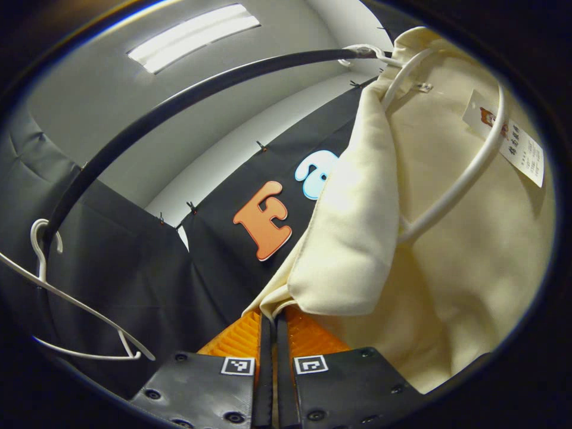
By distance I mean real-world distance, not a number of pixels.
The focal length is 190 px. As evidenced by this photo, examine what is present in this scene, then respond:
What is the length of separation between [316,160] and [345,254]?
0.760m

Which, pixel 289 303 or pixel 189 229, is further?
pixel 189 229

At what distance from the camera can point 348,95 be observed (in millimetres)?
910

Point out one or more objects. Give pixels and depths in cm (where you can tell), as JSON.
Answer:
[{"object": "white tag", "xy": [521, 145]}, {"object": "rail", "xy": [175, 108], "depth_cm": 12.5}]

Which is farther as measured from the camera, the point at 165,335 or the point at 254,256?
the point at 254,256

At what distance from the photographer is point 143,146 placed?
1.347 meters

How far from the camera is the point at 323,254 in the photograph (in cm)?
12.4

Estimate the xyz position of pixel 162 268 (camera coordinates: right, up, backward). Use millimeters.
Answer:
(-543, -273, -685)

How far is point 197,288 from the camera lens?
0.775 meters

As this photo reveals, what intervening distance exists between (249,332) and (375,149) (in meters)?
0.180

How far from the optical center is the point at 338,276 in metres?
0.113

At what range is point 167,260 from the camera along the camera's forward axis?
75.4 cm

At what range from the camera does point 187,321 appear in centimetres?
57.8

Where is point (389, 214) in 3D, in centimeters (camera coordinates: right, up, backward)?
(7.8, 0.0, -12.8)

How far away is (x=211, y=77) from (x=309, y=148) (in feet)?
2.617

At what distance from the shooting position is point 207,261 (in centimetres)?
86.8

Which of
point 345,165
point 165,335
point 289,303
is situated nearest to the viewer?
point 289,303

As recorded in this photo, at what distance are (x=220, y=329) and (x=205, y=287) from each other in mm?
263
